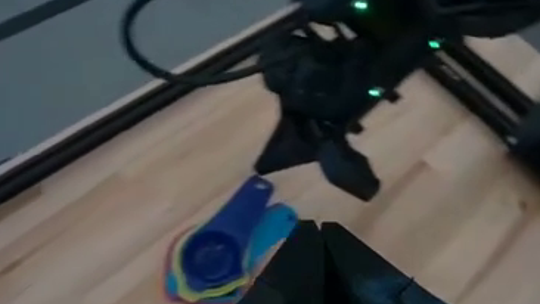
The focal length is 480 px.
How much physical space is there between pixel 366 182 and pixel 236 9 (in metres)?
1.551

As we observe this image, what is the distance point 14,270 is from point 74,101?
1.184 m

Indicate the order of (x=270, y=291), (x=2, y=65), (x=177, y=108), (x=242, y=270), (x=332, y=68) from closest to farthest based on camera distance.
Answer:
(x=270, y=291), (x=332, y=68), (x=242, y=270), (x=177, y=108), (x=2, y=65)

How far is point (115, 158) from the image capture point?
538 millimetres

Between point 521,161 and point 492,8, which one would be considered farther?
point 521,161

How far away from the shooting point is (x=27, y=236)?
1.580ft

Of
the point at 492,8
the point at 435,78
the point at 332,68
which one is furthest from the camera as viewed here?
the point at 435,78

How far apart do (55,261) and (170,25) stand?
1368 mm

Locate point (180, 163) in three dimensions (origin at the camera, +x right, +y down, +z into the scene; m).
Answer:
(-0.101, 0.013, 0.546)

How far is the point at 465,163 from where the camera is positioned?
604 millimetres

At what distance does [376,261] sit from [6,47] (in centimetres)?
181.1

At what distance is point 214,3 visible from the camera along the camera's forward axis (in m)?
1.796

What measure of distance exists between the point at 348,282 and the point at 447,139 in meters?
0.587

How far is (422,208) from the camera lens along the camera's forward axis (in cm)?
56.2

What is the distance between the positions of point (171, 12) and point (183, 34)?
0.111m

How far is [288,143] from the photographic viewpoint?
418 mm

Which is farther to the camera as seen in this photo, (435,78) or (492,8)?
(435,78)

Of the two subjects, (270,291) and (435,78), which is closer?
(270,291)

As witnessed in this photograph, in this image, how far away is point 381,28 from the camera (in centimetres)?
34.3

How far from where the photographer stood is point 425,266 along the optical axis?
528mm

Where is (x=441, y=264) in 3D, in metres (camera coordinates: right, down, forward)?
(0.194, 0.128, 0.532)

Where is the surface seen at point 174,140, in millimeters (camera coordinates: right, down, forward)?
(-110, -12, 559)

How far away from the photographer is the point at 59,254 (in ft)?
1.567
